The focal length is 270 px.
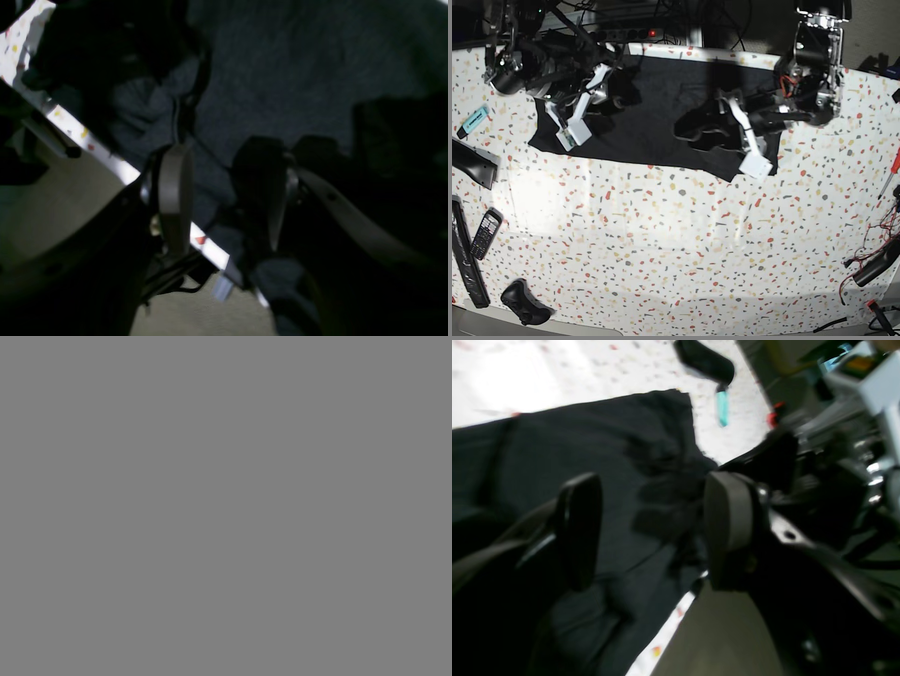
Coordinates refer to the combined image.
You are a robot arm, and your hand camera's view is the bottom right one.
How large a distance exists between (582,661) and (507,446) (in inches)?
6.02

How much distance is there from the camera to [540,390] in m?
0.226

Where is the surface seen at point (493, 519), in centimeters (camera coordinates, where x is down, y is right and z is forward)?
(0.7, -11.1, 16.0)

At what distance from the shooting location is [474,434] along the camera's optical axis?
171 millimetres

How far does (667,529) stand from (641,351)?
25.7cm

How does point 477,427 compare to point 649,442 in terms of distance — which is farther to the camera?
point 649,442

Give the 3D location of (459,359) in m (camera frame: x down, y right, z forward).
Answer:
(-0.105, -0.153, 0.185)

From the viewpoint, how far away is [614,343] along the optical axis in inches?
13.10

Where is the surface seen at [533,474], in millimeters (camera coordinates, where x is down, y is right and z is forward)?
(-24, -102, 191)

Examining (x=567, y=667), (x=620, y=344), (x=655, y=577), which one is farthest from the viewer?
(x=620, y=344)

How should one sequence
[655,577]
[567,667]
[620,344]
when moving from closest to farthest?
1. [567,667]
2. [655,577]
3. [620,344]

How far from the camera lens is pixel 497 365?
20.6 cm

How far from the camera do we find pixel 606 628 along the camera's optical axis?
191mm

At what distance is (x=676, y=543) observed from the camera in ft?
0.876

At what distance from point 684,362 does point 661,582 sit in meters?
0.378

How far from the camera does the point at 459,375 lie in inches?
7.13

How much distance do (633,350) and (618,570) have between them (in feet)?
0.963

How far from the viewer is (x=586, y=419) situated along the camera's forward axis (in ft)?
0.821

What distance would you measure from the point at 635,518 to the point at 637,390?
17.5cm

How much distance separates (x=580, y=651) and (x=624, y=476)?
150mm

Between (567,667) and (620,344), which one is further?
(620,344)

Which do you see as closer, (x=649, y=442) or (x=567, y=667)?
(x=567, y=667)

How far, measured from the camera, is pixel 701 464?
352 mm
